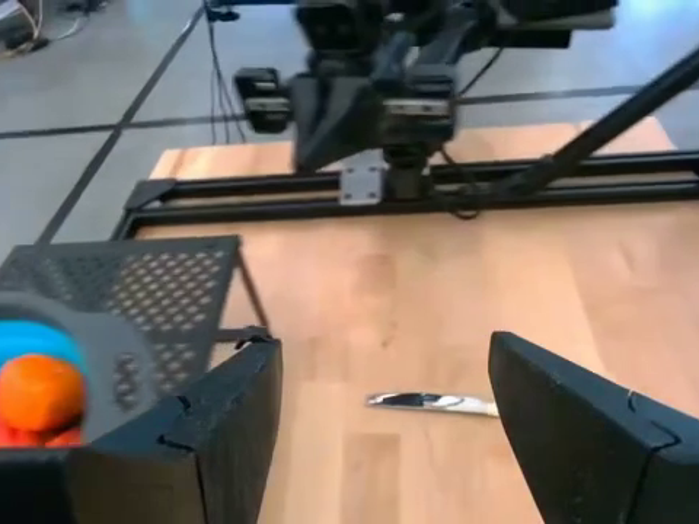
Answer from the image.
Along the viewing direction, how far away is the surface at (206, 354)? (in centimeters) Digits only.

32.4

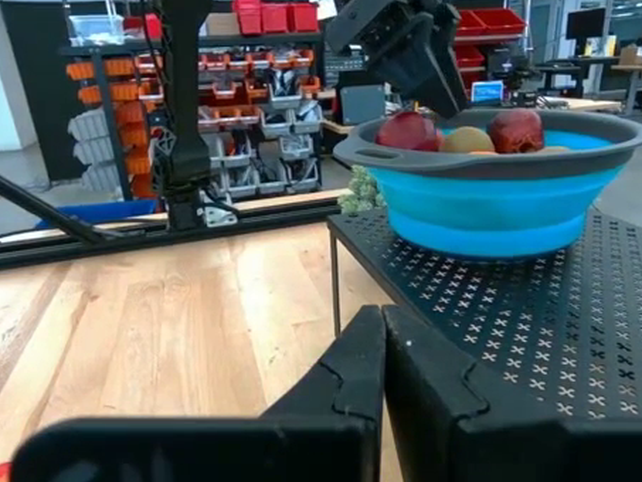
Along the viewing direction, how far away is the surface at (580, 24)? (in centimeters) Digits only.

465.3

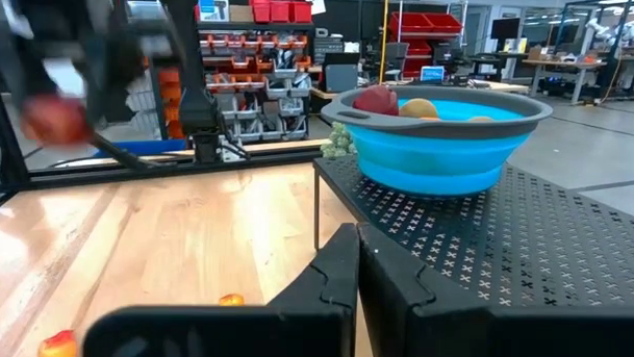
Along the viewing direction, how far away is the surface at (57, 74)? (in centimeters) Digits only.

29.0

